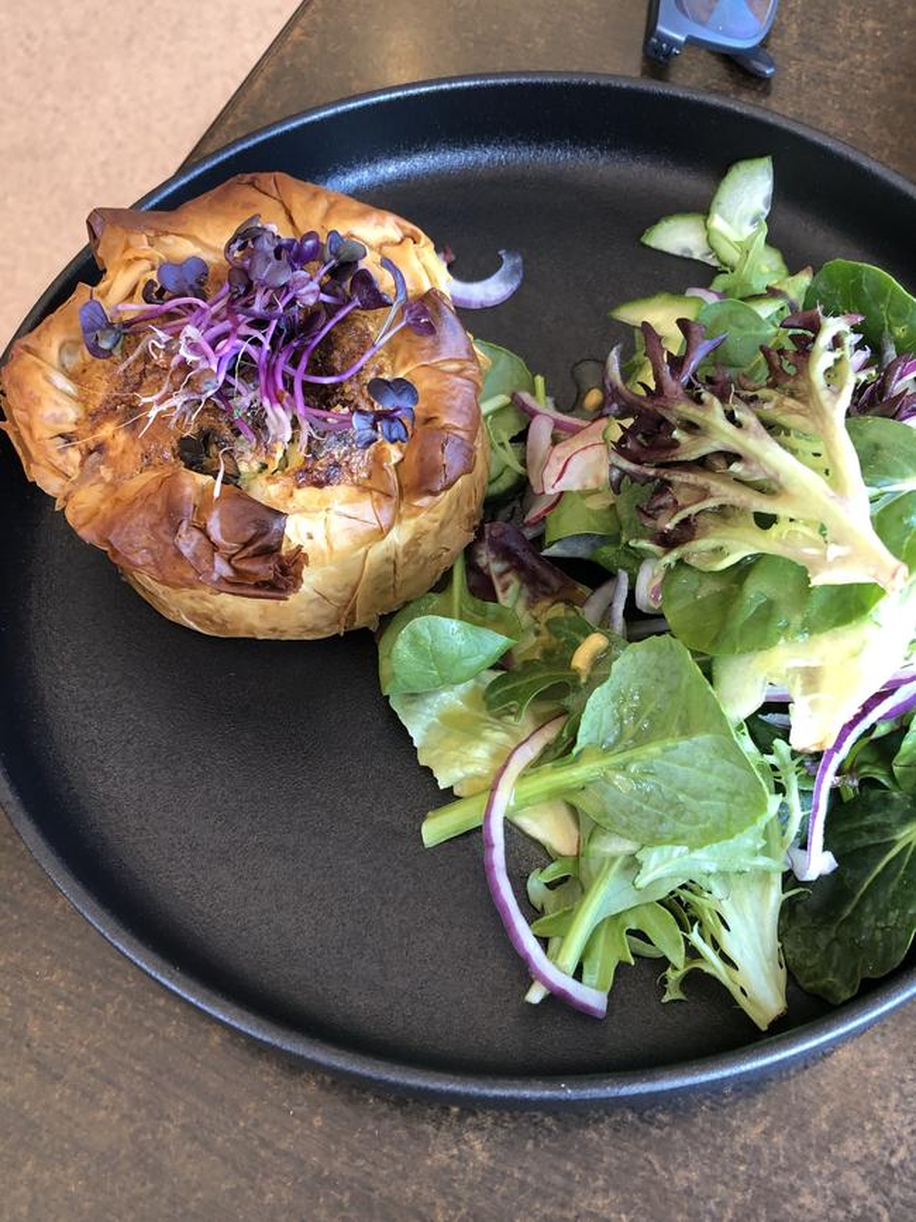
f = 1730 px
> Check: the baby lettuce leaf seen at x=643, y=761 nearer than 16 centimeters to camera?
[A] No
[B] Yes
A
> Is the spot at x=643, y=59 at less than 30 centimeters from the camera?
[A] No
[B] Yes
A
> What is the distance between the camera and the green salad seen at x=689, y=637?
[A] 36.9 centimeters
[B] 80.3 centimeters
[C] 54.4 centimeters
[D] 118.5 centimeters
A
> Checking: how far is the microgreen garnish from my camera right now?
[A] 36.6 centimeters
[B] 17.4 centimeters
A
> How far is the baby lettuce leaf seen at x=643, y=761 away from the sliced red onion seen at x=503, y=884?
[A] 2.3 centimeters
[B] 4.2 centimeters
B
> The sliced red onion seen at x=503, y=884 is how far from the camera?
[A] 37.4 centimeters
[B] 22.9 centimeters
A
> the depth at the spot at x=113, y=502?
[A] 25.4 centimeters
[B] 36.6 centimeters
B
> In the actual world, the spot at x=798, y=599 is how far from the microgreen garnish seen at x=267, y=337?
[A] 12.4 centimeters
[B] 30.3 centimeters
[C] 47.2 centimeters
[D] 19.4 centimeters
A
